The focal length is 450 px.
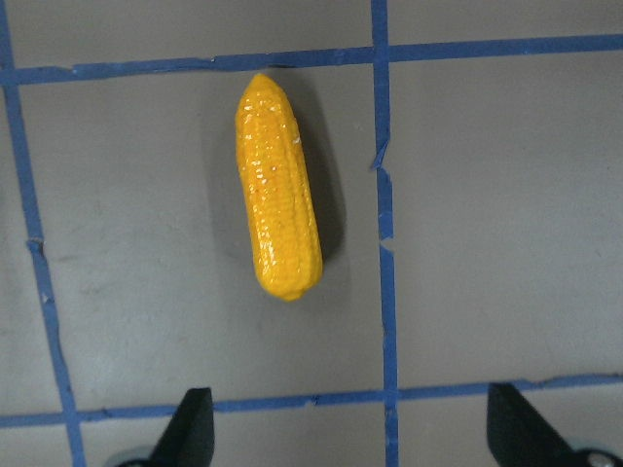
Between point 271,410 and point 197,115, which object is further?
point 271,410

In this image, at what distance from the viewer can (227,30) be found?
0.894 ft

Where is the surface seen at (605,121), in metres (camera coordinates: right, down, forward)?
(0.188, -0.071, 0.292)

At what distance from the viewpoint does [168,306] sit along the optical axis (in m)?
0.305

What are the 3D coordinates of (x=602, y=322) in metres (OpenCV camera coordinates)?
(0.203, 0.066, 0.320)

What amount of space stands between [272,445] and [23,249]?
0.713ft

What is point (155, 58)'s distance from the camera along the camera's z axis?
0.275 metres

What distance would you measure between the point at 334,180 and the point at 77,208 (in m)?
0.167

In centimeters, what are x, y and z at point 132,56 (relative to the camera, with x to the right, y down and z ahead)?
(-11.3, -10.6, 27.4)

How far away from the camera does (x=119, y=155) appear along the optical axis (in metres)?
0.285

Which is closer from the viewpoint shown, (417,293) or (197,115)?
(197,115)

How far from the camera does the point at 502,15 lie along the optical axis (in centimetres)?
27.7

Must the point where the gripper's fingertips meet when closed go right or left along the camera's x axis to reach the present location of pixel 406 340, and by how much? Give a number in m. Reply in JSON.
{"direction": "right", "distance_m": 0.051}

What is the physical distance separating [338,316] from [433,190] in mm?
107

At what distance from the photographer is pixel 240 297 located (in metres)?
0.305

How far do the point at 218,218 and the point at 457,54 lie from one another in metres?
0.183

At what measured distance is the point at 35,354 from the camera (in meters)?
0.308

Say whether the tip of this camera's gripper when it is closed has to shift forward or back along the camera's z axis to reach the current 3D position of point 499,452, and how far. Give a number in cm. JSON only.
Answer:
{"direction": "back", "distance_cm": 2.3}

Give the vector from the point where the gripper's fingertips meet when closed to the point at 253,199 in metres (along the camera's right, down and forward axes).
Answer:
(-0.047, -0.077, 0.096)

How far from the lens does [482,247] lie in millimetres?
304

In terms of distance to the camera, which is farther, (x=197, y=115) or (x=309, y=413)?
(x=309, y=413)

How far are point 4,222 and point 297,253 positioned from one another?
0.196m

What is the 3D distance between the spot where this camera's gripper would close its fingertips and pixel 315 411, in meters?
0.178

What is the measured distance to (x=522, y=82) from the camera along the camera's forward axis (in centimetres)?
28.4

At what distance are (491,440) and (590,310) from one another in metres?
0.221
